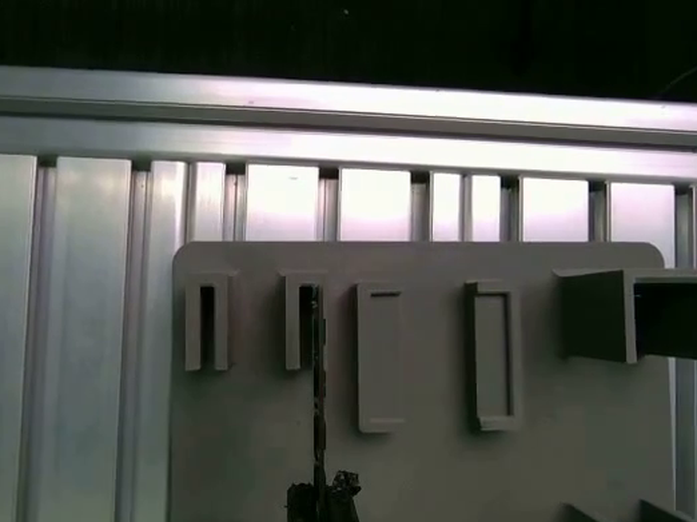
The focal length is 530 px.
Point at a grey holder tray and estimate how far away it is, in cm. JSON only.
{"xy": [489, 406], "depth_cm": 20.6}
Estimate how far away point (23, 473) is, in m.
0.21
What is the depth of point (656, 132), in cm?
23.2
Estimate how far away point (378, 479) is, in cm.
21.3
